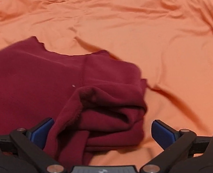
Q: I'd like the distance from the camera to the spot at pixel 127,99. In centimetres, please. Roughly is fine. Just the number.
A: 16
Q: closer to camera: the spot at pixel 151,101 or the spot at pixel 172,7?
A: spot at pixel 151,101
Q: Of the two, the spot at pixel 151,81 and the spot at pixel 170,43, which is closest to the camera?
A: spot at pixel 151,81
Q: Compute the depth of the spot at pixel 196,113 in camera coordinates. In centimetres, please. Roughly is fine. Just the number.
A: 21
Q: Check whether the distance from the camera to the spot at pixel 46,63 exceeds 40cm. Write 1 for yes and 0 for no.
A: 0
Q: Give the 3D distance separating the spot at pixel 151,101 and the spot at pixel 196,113. In centimetres, please. Roughly is fine. Just the number.
A: 7
